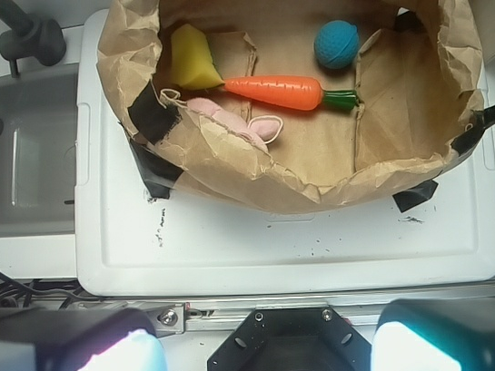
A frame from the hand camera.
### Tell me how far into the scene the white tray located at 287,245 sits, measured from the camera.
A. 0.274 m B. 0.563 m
A

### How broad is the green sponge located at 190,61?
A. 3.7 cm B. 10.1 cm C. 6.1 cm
A

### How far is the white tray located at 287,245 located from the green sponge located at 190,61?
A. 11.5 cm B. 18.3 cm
B

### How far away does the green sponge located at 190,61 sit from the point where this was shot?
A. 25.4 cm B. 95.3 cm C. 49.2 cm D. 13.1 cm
A

